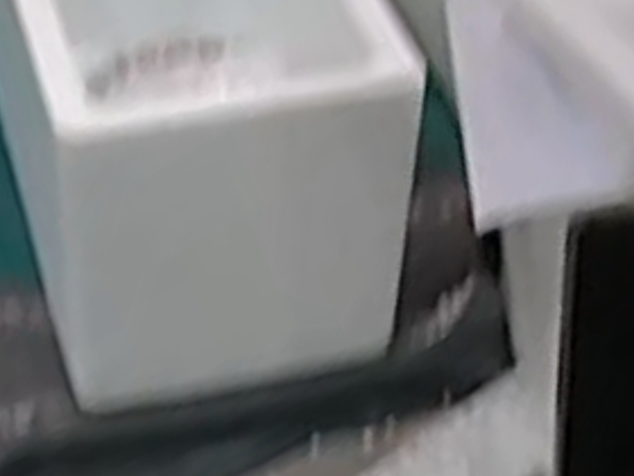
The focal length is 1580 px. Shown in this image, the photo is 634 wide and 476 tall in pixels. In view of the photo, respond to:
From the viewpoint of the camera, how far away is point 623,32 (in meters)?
0.624

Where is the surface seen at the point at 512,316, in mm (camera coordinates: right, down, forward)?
(90, 36, 744)

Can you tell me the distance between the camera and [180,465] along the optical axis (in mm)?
677

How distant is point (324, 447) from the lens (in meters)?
0.694

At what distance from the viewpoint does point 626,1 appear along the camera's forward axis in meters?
0.621

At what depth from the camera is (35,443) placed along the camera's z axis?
0.668m

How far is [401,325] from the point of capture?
0.719 meters

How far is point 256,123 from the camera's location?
61.0 cm

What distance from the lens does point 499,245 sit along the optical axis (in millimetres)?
753

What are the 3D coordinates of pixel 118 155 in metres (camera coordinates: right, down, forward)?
(-0.076, -0.032, 0.602)

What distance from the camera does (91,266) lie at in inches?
24.81
